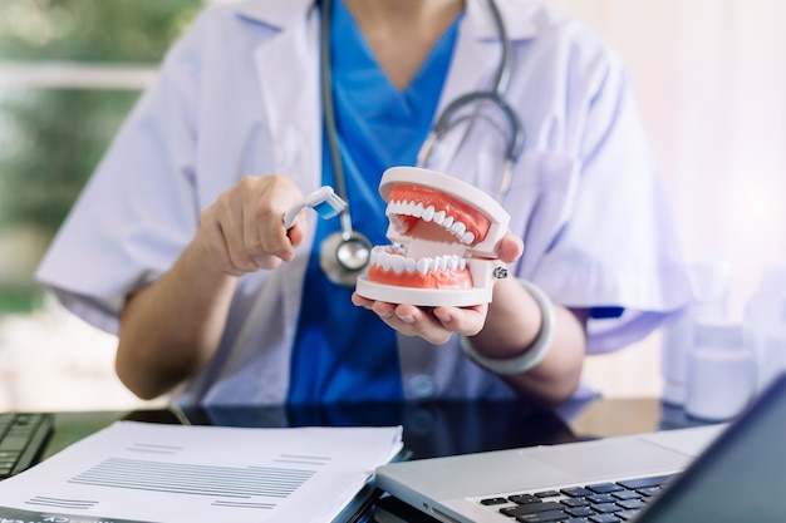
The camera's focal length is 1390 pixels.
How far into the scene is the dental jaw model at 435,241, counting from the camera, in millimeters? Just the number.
894

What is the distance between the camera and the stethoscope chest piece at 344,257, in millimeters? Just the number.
1194

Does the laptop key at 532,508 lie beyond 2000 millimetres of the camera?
no

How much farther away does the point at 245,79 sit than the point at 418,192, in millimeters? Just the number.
455

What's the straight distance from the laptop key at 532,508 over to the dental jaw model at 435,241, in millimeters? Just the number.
182

